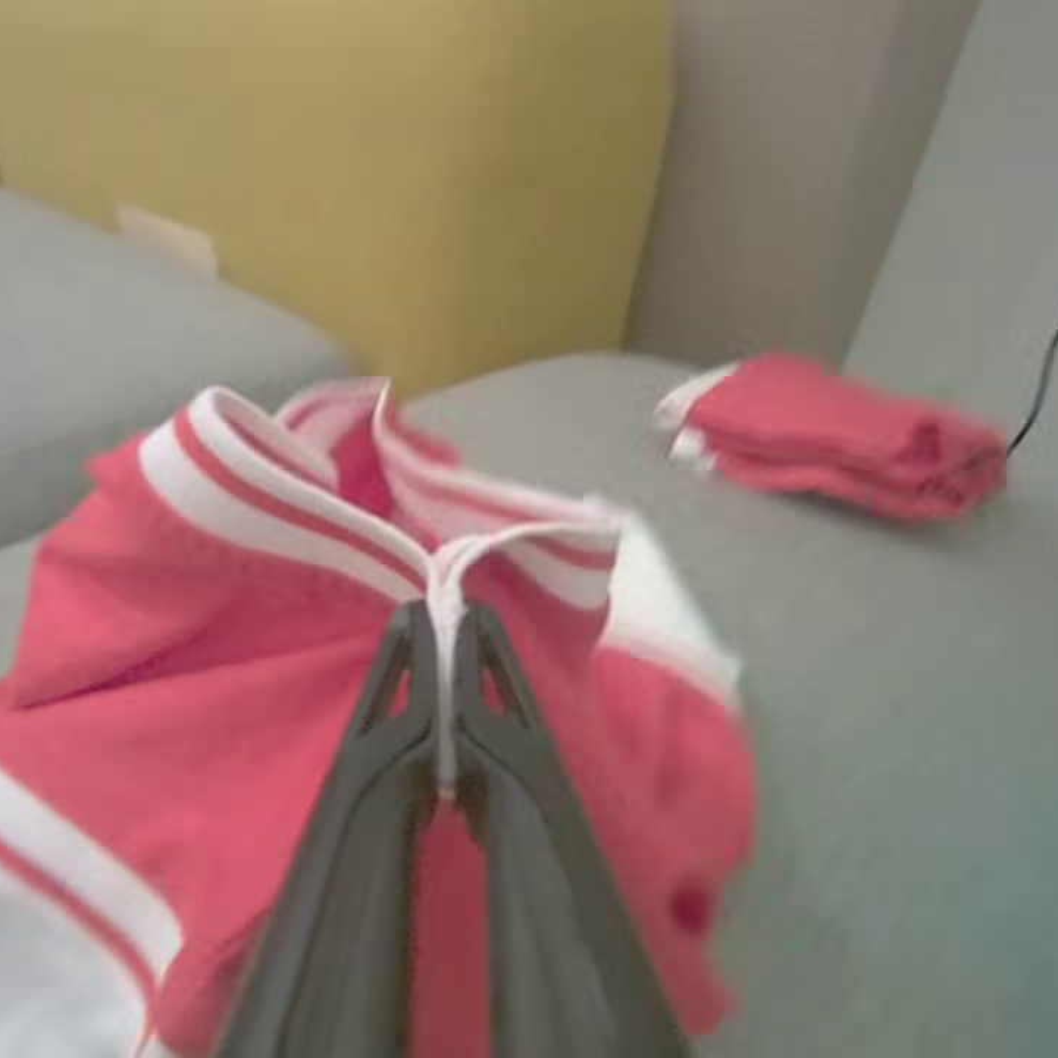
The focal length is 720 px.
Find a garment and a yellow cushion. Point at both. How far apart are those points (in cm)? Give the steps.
Garment: at (785, 428), depth: about 37.6 cm
Yellow cushion: at (406, 144), depth: about 59.0 cm
Offset across the image: about 34.6 cm
Depth offset = 59.0 - 37.6 = 21.4 cm
Straight-line distance = sqrt(offset across the image^2 + depth offset^2) = sqrt(34.6^2 + 21.4^2) = 40.7 cm
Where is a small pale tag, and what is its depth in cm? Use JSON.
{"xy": [138, 218], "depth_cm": 93.6}
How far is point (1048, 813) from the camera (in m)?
0.236
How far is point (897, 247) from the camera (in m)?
0.819
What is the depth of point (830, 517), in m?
0.374
